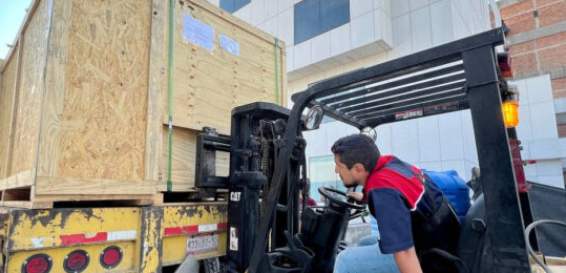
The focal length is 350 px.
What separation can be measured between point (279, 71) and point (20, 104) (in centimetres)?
273

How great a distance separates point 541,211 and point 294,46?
34.3 ft

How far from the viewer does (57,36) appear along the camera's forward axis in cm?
237

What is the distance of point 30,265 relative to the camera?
2.07m

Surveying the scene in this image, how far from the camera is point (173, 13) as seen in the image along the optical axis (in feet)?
10.6

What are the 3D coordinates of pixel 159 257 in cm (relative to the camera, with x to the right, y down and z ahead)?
(-95, 93, 260)

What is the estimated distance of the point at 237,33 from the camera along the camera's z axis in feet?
12.9

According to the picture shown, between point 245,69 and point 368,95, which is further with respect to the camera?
point 245,69

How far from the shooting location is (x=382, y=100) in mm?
2733

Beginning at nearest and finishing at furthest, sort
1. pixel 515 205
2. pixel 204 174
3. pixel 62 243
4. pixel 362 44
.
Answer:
pixel 515 205, pixel 62 243, pixel 204 174, pixel 362 44

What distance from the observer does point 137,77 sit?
282 centimetres

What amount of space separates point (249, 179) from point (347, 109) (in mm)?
1012

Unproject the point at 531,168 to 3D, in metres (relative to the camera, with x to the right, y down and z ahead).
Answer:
(13.11, 1.72, 19.18)

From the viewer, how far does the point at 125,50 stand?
109 inches

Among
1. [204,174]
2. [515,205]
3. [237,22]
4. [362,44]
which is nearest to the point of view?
[515,205]

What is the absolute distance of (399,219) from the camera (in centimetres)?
173

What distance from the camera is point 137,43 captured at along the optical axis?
9.43 ft

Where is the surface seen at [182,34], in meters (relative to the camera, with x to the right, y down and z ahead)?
(-0.94, -0.95, 3.29)

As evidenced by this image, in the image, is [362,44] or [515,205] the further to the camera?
[362,44]

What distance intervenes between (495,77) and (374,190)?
0.76 meters

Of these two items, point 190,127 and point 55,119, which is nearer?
point 55,119

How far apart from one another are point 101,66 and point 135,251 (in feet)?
4.62

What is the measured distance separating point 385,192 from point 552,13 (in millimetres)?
38589
